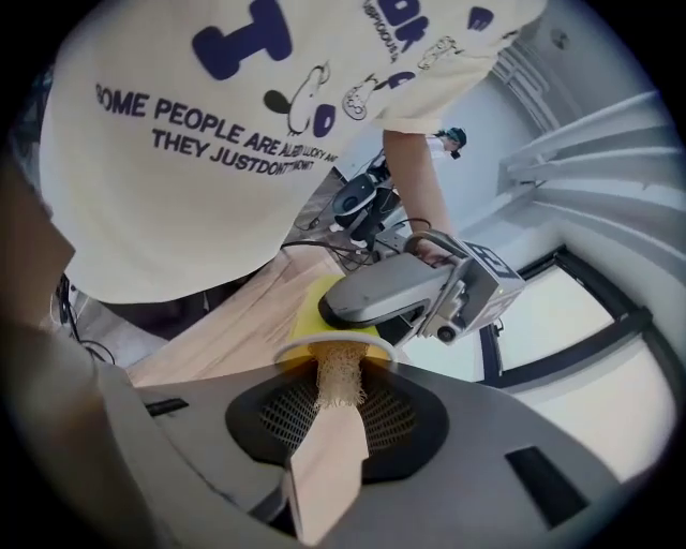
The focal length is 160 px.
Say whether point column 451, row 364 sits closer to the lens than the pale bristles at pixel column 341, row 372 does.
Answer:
No
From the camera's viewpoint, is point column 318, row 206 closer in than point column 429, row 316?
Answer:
No
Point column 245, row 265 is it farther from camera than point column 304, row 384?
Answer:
Yes
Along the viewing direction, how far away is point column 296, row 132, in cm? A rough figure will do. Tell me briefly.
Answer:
It's 7 centimetres away.
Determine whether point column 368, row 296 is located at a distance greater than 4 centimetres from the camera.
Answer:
Yes
